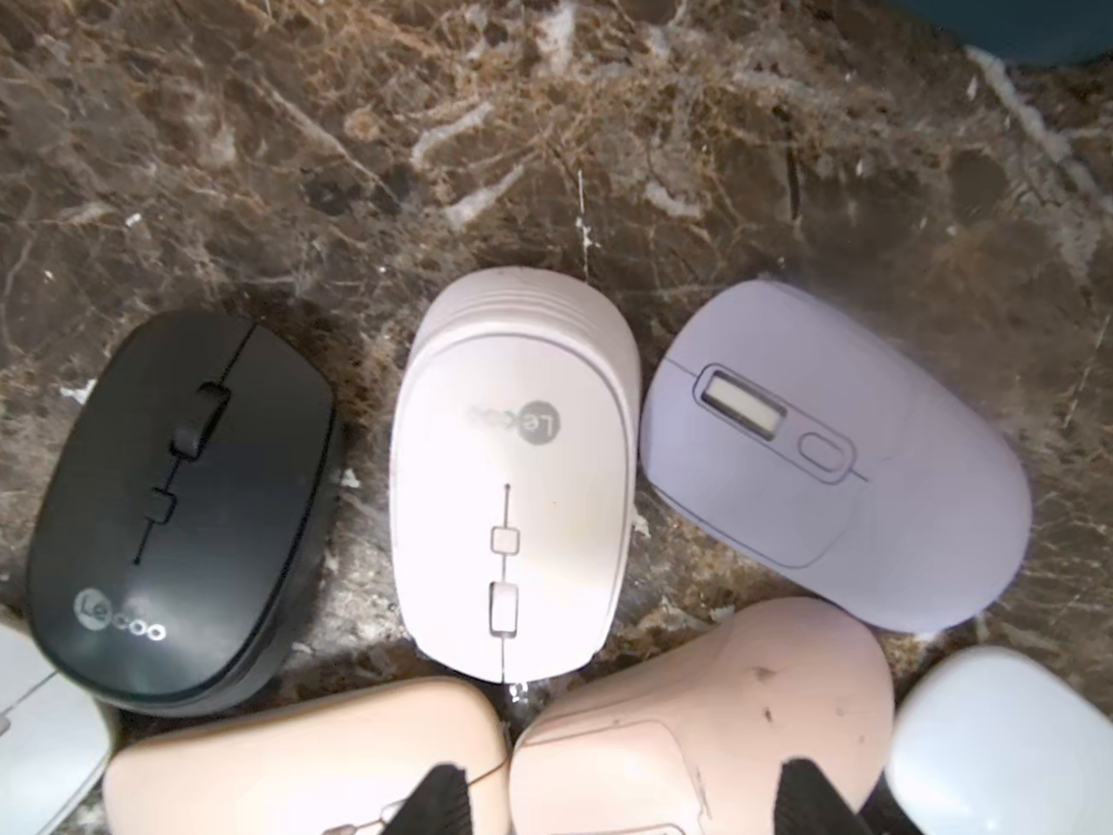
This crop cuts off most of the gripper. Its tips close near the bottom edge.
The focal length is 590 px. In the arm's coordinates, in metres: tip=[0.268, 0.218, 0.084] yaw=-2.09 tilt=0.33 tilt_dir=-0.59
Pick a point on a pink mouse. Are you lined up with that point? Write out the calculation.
Pink mouse: pixel (701, 718)
Spot straight below the gripper: (618, 606)
Error right in the image ≈ 0.020 m
Error up in the image ≈ -0.015 m
Image right, in the arm's axes = (cos(yaw), sin(yaw)) = (cos(-2.09), sin(-2.09)) = (-0.496, -0.868)
Image up, in the arm's axes = (-sin(yaw), cos(yaw)) = (0.868, -0.496)
Move = error right * image right + error up * image up = 0.020 * (-0.496, -0.868) + (-0.015) * (0.868, -0.496) = (-0.023, -0.010) m
Target = tip + move = (0.268, 0.218) + (-0.023, -0.010) = (0.245, 0.208) m
Distance to move = sqrt((-0.023)^2 + (-0.010)^2) = 0.025 m
Lined up (within 0.02 m)? 0.025 >= 0.02, so no
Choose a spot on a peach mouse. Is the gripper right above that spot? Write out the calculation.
Peach mouse: pixel (296, 801)
Spot straight below the gripper: (618, 606)
Error right in the image ≈ -0.085 m
Error up in the image ≈ -0.042 m
Image right, in the arm's axes = (cos(yaw), sin(yaw)) = (cos(-2.09), sin(-2.09)) = (-0.496, -0.868)
Image up, in the arm's axes = (-sin(yaw), cos(yaw)) = (0.868, -0.496)
Move = error right * image right + error up * image up = -0.085 * (-0.496, -0.868) + (-0.042) * (0.868, -0.496) = (0.006, 0.095) m
Target = tip + move = (0.268, 0.218) + (0.006, 0.095) = (0.274, 0.313) m
Distance to move = sqrt(0.006^2 + 0.095^2) = 0.095 m
Lined up (within 0.02 m)? 0.095 >= 0.02, so no
